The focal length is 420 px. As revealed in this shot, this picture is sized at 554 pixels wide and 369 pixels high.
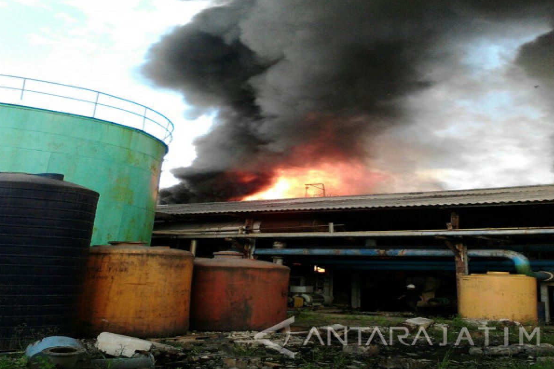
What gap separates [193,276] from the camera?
948 centimetres

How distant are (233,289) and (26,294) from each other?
422cm

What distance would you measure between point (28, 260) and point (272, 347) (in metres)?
4.14

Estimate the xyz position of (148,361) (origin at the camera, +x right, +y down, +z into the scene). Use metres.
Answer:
(-1.73, 2.38, 5.68)

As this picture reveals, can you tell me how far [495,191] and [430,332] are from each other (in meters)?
9.74

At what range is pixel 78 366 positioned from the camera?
4953 mm

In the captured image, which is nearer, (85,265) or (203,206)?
(85,265)

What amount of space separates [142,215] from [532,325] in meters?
12.6

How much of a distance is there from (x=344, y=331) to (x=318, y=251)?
6443 millimetres

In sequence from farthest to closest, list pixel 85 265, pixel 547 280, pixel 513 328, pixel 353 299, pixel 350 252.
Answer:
pixel 353 299, pixel 350 252, pixel 547 280, pixel 513 328, pixel 85 265

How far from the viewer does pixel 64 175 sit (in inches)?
534

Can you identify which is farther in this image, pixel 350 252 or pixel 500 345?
pixel 350 252

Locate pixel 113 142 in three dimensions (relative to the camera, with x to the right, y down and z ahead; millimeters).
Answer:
(-5618, -1442, 14590)

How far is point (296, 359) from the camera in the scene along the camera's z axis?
636cm

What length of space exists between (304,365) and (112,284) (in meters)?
4.13

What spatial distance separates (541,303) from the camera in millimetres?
12396

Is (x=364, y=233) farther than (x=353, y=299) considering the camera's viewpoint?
No

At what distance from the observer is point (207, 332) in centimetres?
918

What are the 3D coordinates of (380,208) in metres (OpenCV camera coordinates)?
(3.49, 0.82, 14.22)

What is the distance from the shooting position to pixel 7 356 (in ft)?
19.3

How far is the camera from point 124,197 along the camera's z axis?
1480 centimetres

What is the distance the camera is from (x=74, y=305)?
710cm

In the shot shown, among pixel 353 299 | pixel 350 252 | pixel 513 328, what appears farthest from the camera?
pixel 353 299
